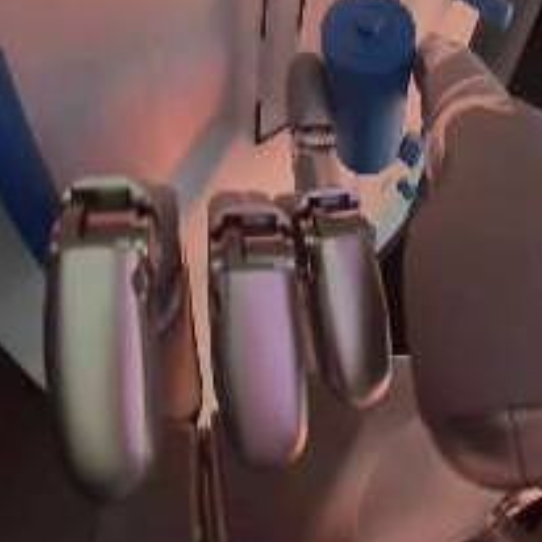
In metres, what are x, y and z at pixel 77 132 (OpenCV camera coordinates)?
(-0.061, -0.029, 0.102)

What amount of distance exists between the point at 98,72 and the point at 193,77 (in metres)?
0.034

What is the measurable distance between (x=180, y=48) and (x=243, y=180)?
67 millimetres

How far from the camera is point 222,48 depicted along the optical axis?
0.384 ft

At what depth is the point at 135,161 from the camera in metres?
0.123

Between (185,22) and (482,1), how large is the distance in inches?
7.42

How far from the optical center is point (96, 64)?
0.093m

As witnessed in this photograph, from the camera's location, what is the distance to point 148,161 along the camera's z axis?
0.127 metres

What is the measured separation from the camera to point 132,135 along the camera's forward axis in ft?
0.380

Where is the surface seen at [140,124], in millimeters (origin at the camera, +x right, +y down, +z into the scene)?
(-46, -36, 116)

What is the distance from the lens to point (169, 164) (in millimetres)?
134

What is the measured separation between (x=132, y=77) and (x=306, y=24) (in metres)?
0.063

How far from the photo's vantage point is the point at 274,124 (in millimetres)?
142

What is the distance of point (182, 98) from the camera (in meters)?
0.120

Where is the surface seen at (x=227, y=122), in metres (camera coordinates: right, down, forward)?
(-0.019, -0.047, 0.140)

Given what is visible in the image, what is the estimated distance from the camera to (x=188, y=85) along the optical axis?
118mm
